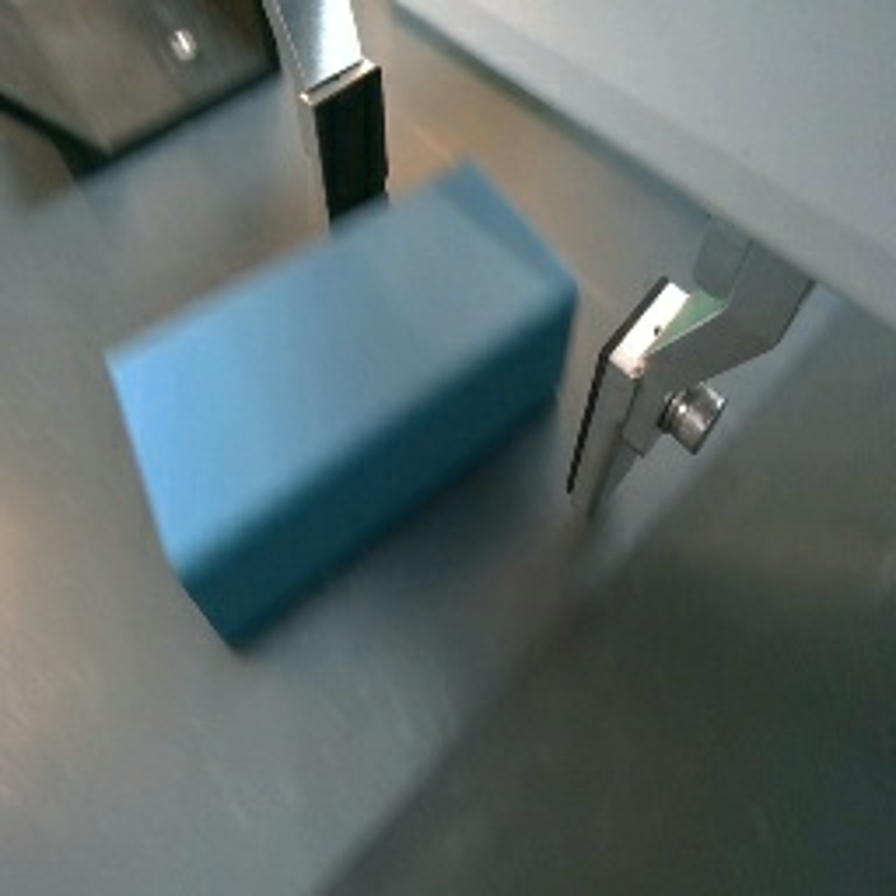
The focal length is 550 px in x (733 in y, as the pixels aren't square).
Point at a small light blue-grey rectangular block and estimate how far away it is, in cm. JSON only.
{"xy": [292, 414], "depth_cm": 11.5}
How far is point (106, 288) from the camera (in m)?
0.179
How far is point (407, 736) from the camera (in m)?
0.116
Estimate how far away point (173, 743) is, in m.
0.117
